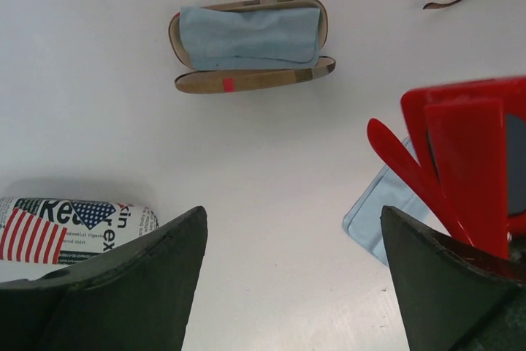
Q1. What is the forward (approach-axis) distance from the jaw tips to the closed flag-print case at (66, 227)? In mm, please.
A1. 64 millimeters or so.

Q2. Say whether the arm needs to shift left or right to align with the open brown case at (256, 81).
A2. The open brown case at (256, 81)? left.

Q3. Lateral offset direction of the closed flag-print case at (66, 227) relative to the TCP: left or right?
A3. Left, judging by the image.

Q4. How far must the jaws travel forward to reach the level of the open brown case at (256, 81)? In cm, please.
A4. Still 17.4 centimeters.

